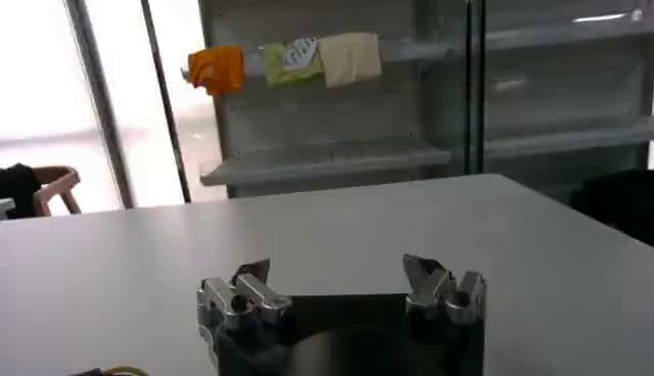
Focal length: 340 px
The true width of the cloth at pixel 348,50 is 18.4 cm.
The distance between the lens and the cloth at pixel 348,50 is 110.3 cm.
